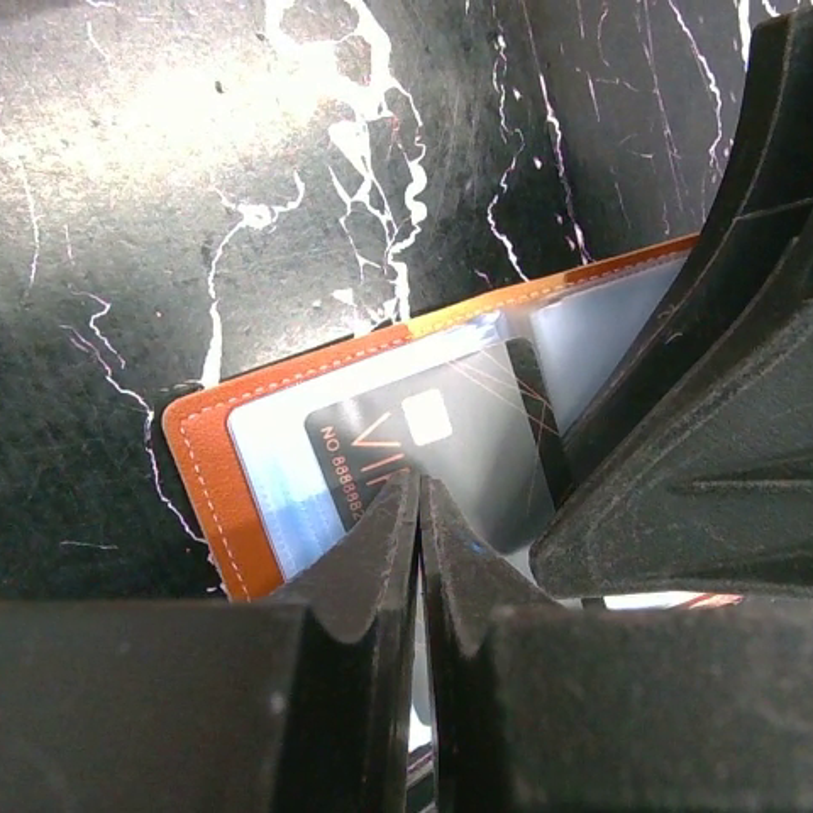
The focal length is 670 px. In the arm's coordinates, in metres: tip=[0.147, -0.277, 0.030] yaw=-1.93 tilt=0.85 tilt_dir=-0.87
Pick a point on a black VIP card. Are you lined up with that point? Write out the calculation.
Black VIP card: pixel (470, 422)
Spot straight below the gripper: (387, 477)
Offset right in the picture ≈ 0.012 m
Offset up in the picture ≈ 0.015 m
Picture right, in the arm's axes = (cos(yaw), sin(yaw)) = (cos(-1.93), sin(-1.93)) = (-0.352, -0.936)
Picture up, in the arm's axes = (-sin(yaw), cos(yaw)) = (0.936, -0.352)
Move = offset right · picture right + offset up · picture up = 0.012 · (-0.352, -0.936) + 0.015 · (0.936, -0.352) = (0.010, -0.017) m
Goal = tip + move = (0.147, -0.277) + (0.010, -0.017) = (0.157, -0.294) m
Distance to move = √(0.010² + (-0.017)²) = 0.01972 m
Lined up (within 0.02 m)? 0.01972 < 0.02, so yes
